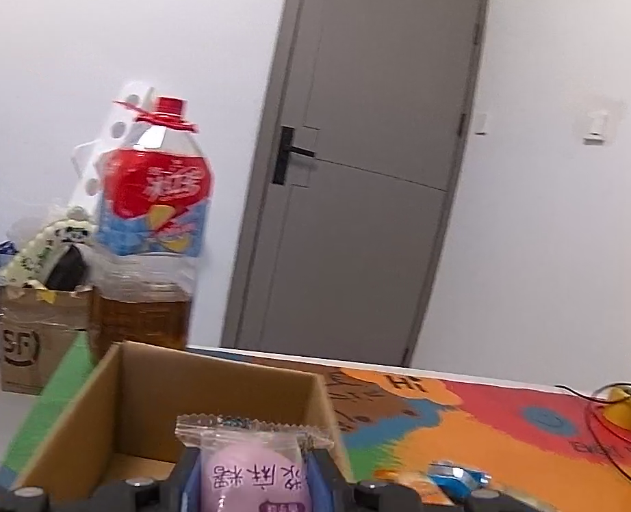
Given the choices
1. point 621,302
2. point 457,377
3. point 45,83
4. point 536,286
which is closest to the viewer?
point 457,377

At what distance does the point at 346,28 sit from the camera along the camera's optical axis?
1932 millimetres

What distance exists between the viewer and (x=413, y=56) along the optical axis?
6.621 ft

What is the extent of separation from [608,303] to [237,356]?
1.076m

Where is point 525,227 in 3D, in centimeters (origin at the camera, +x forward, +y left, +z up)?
(164.6, -71.9, 11.8)

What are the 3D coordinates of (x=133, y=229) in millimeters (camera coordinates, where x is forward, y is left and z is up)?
(465, 172, 29)

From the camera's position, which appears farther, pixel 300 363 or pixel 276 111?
pixel 276 111

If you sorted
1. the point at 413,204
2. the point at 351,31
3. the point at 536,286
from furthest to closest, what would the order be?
the point at 413,204 → the point at 351,31 → the point at 536,286

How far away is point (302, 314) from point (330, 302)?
12.7 centimetres

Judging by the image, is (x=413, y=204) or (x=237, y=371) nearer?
(x=237, y=371)

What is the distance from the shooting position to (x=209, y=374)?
0.356 m

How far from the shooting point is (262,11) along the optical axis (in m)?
1.850

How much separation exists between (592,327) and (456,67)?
1296mm

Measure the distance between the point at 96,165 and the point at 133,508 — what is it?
5.895 feet

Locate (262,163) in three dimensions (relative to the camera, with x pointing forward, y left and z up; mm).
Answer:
(1969, 201, 367)

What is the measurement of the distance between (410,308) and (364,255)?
336 mm

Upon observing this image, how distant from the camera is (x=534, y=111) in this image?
166.4cm

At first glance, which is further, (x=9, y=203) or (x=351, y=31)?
(x=351, y=31)

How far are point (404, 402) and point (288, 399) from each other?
0.916ft

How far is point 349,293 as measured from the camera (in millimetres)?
2166

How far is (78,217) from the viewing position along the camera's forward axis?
4.916ft

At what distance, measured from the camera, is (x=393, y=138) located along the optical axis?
2072 millimetres

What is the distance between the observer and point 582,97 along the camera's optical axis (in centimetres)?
141.1
